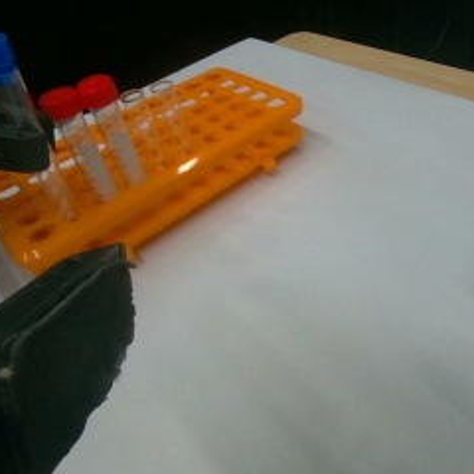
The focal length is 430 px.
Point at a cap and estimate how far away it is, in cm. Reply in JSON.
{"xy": [97, 85], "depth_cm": 24.4}
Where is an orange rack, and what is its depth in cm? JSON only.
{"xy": [239, 113], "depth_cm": 35.2}
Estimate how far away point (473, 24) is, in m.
1.460
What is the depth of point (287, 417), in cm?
21.9
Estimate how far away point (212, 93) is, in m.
0.390
